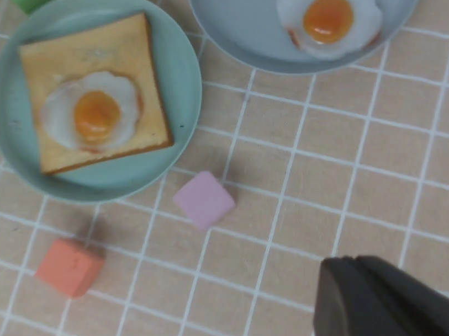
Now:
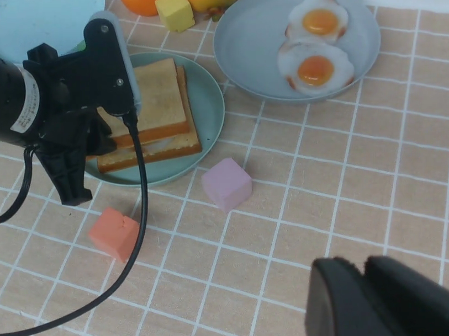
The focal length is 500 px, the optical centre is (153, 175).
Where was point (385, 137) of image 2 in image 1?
[413, 125]
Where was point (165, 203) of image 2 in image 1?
[129, 217]
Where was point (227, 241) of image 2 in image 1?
[206, 268]
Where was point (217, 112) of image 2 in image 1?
[193, 88]
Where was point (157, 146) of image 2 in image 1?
[115, 143]
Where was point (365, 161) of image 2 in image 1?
[383, 161]
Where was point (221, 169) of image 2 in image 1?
[195, 187]
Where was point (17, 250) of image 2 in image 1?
out of view
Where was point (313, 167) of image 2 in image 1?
[315, 168]
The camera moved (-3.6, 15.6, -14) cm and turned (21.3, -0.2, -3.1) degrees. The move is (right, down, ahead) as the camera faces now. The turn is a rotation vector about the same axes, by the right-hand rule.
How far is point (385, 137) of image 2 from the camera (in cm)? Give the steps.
Same point in image 1: (413, 125)
Lens distortion: small
Without the rotation = (413, 125) rotated by (-21.3, 0.2, 3.1) degrees = (423, 330)
Shift in y = 330 - 137 = 193 px
Pixels from centre = 330 - 175 = 155 px
Depth = (focal length × move down - pixels from centre × move ahead) / shift = (500 × 15.6 - 155 × (-14)) / 193 = (7800 - (-2170)) / 193 = 9970 / 193 = 51.7 cm
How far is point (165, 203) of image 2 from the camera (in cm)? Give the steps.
Same point in image 1: (129, 217)
Lens distortion: small
Without the rotation = (129, 217) rotated by (-21.3, 0.2, 3.1) degrees = (120, 418)
Shift in y = 418 - 203 = 215 px
Pixels from centre = 418 - 175 = 243 px
Depth = (focal length × move down - pixels from centre × move ahead) / shift = (500 × 15.6 - 243 × (-14)) / 215 = (7800 - (-3402)) / 215 = 11202 / 215 = 52.1 cm
